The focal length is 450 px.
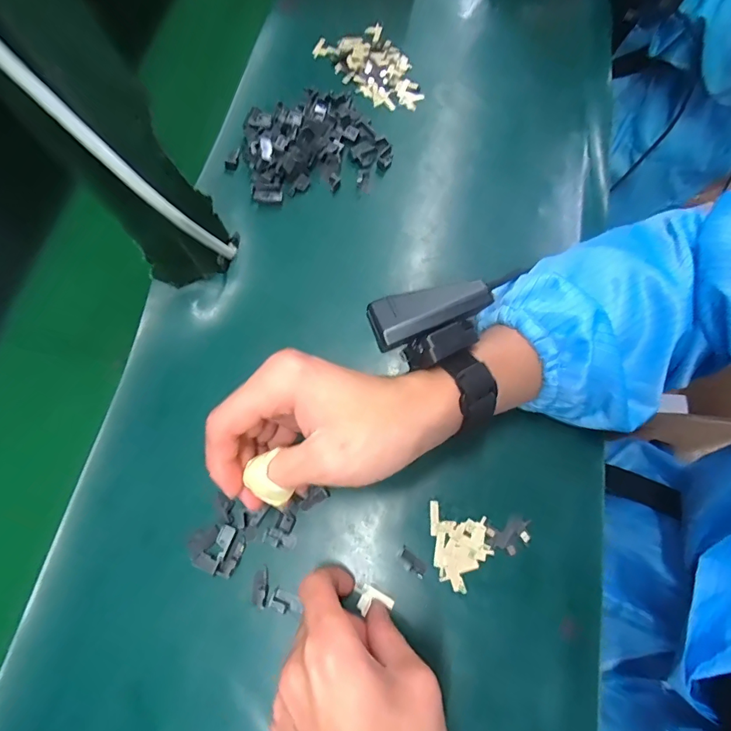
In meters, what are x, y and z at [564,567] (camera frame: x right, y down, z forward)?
(0.127, 0.129, 0.285)

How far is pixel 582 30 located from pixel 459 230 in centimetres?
30.7

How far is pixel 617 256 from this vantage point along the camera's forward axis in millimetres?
286

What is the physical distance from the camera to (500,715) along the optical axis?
0.875 ft

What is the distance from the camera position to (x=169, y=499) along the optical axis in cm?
30.6

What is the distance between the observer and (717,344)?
28.3 cm

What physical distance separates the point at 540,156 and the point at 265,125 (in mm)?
255

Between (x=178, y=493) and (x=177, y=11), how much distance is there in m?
0.587

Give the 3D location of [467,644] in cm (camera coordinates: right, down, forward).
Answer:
(6.4, 17.4, 27.9)

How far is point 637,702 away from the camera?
0.348 meters

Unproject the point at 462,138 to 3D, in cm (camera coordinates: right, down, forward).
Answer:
(9.0, -21.1, 41.6)

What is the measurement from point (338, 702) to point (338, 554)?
0.103 m

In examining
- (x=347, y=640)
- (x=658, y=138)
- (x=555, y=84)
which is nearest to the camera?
(x=347, y=640)

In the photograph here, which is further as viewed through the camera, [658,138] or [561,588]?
[658,138]

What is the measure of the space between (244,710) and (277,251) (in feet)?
1.084

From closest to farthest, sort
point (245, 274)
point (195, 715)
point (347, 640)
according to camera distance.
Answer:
point (347, 640), point (195, 715), point (245, 274)

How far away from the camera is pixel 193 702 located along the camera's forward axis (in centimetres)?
27.3

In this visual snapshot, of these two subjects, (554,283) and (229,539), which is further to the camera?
(229,539)

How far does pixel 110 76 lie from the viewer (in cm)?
23.8

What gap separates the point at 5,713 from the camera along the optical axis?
26.2 cm

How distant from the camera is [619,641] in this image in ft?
1.198

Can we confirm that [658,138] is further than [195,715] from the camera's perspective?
Yes
